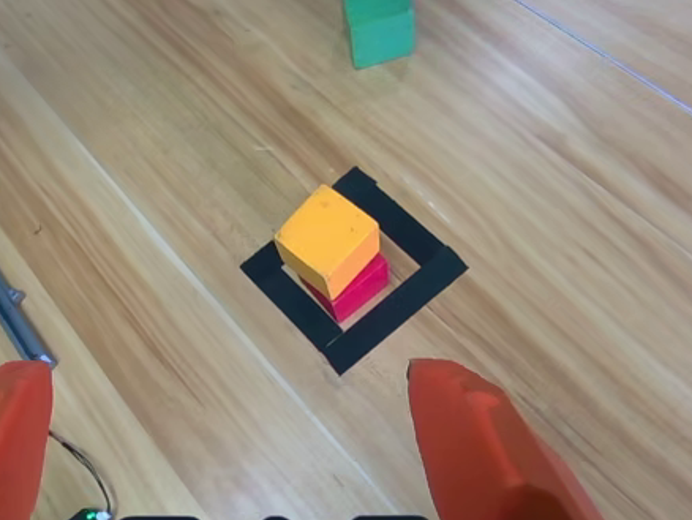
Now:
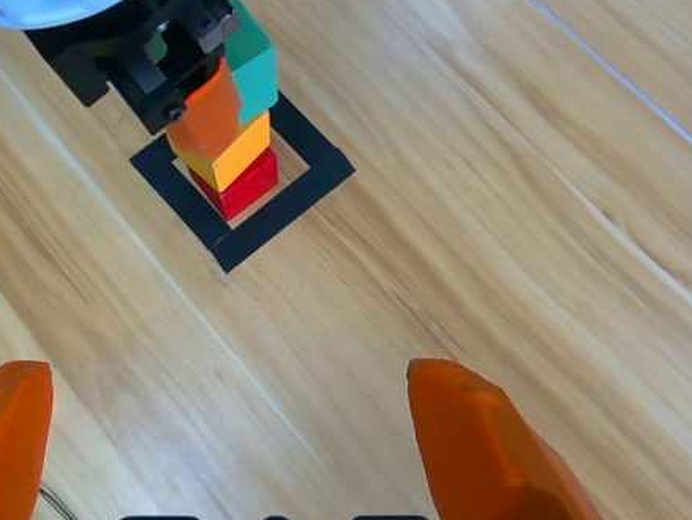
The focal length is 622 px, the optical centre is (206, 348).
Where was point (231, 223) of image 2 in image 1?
[342, 325]
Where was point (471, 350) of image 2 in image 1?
[610, 454]
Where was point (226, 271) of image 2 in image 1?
[339, 373]
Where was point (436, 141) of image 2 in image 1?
[554, 234]
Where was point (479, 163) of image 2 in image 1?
[603, 255]
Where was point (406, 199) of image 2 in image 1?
[525, 296]
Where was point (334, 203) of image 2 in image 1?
[448, 302]
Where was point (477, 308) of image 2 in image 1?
[613, 409]
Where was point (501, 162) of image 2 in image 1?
[628, 252]
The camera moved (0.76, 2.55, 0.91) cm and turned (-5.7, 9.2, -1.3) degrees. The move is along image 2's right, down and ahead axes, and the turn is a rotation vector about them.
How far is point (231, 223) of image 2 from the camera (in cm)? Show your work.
Match in image 1: (342, 325)
Lens distortion: small
Corrected for the turn = (342, 325) rotated by (5.7, -9.2, 1.3) degrees = (242, 266)
Disparity in y = 266 − 223 = 43 px
Pixels from centre = 266 − 348 = -82 px
Depth = (focal length × move down − pixels from centre × move ahead) / disparity = (622 × 2.55 − (-82) × 0.91) / 43 = (1586.1 − (-74.62)) / 43 = 1660.72 / 43 = 38.6 cm
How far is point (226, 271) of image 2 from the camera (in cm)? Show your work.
Match in image 1: (339, 373)
Lens distortion: small
Corrected for the turn = (339, 373) rotated by (5.7, -9.2, 1.3) degrees = (237, 313)
Disparity in y = 313 − 271 = 42 px
Pixels from centre = 313 − 348 = -35 px
Depth = (focal length × move down − pixels from centre × move ahead) / disparity = (622 × 2.55 − (-35) × 0.91) / 42 = (1586.1 − (-31.85)) / 42 = 1617.95 / 42 = 38.5 cm
